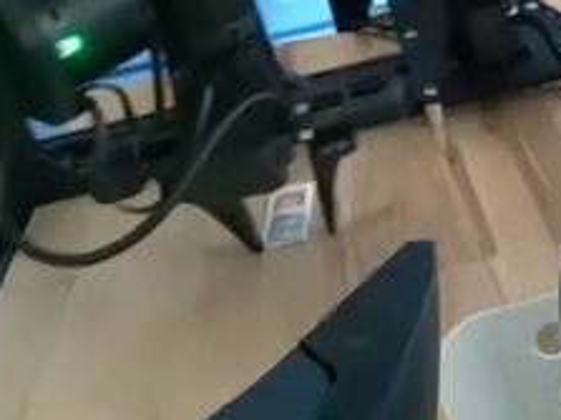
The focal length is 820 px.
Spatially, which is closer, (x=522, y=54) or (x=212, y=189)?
(x=212, y=189)

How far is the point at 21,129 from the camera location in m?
0.622

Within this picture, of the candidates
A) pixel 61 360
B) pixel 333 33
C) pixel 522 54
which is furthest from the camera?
pixel 333 33

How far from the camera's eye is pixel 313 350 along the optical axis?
0.076 meters

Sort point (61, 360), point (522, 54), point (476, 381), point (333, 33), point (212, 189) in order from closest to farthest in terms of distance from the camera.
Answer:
point (476, 381) → point (212, 189) → point (61, 360) → point (522, 54) → point (333, 33)

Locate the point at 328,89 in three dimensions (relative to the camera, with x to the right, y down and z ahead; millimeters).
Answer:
(39, -96, 648)

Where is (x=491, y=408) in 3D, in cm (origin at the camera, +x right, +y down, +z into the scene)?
(8.6, 8.0, 32.8)

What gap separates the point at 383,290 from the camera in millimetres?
89

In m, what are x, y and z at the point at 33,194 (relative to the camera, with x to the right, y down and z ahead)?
(-0.177, -0.013, 0.645)

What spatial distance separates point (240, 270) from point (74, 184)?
19.1 cm

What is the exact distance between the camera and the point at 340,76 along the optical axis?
0.662 metres

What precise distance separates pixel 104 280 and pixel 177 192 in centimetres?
14.7

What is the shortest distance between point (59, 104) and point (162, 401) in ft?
0.532

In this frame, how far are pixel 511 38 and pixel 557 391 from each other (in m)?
0.335

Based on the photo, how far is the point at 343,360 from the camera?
72 mm

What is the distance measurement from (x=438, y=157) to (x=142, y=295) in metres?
0.211

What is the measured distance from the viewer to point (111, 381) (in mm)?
471

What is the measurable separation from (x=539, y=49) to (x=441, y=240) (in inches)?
7.97

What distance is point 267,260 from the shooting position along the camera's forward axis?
0.516 m

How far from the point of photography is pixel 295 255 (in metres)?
0.513

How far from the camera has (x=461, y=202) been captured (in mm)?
505

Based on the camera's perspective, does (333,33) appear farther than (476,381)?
Yes

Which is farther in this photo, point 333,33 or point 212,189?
point 333,33
